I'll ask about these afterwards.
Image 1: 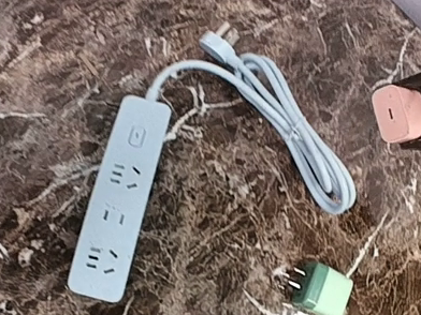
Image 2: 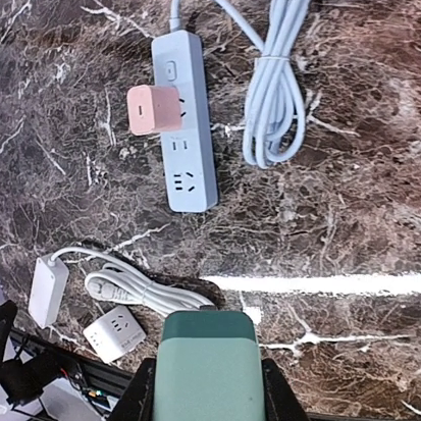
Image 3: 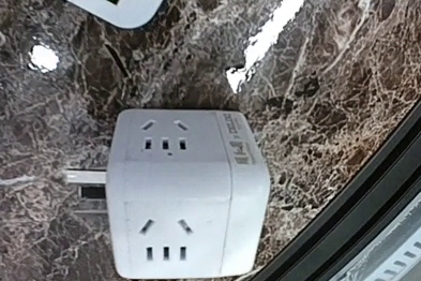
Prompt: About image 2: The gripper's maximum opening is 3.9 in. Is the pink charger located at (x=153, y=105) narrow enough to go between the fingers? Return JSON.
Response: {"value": true}

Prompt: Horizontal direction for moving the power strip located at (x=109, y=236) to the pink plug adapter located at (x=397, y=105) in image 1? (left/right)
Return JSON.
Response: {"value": "right"}

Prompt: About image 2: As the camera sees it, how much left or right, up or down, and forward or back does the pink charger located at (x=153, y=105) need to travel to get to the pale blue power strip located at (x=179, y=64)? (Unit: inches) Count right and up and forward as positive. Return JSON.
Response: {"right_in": 0.7, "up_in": 1.8, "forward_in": 1.0}

